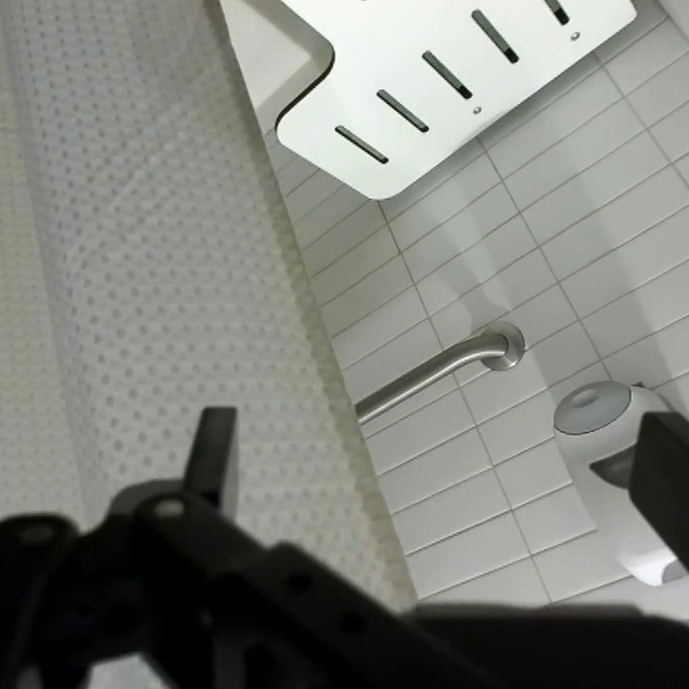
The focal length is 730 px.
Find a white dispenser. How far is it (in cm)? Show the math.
Position in the image: (611, 485)
Endpoints: (610, 381), (625, 569)
Span in the image = √((625 - 610)² + (569 - 381)²) = 189 px
Actual span ≈ 25.3 cm
Depth = focal length × actual span / span in the image = 730 × 25.3 / 189 = 97.7 cm
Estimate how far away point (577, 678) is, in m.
0.083
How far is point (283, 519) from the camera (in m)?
0.279
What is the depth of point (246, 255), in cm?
33.6
